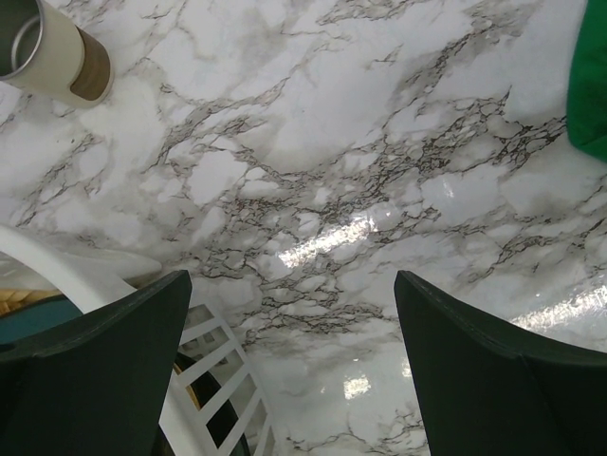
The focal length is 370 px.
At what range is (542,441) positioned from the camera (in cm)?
6.1

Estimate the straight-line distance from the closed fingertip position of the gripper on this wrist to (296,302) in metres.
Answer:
0.167

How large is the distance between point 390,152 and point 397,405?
0.662 feet

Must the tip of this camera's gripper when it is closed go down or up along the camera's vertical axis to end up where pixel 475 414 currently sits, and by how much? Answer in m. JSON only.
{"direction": "down", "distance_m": 0.021}

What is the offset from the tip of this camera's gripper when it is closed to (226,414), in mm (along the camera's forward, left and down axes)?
(78, 43, 93)

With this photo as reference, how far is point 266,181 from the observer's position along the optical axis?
0.318m

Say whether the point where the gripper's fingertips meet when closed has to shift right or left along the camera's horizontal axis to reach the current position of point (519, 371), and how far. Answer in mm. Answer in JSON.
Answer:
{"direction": "right", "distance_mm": 43}

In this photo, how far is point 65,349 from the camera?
0.244 feet

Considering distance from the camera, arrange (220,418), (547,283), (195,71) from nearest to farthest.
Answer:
1. (220,418)
2. (547,283)
3. (195,71)

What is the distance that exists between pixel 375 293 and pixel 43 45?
1.033 ft

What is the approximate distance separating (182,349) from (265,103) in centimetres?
20.8

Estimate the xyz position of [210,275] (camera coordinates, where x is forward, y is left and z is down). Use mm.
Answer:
(327, 84, 37)

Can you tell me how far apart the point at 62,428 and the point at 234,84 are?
304mm

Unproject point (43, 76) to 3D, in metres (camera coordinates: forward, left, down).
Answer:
(0.289, 0.207, -0.123)

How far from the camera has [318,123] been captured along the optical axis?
310 millimetres

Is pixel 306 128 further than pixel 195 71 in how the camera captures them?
No

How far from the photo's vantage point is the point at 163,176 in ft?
1.108

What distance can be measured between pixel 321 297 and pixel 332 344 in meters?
0.039

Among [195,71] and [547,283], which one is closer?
[547,283]

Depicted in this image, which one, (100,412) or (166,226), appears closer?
(100,412)

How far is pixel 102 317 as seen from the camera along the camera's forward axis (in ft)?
0.310

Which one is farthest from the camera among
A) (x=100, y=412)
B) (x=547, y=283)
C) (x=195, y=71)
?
(x=195, y=71)

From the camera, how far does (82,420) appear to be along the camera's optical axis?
0.079 m

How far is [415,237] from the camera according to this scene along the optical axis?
29.4 centimetres

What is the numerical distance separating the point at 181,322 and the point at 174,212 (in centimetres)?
21.4

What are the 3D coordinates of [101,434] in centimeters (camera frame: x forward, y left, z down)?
(8.7, 4.8, 4.8)

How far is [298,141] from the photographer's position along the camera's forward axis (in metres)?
0.313
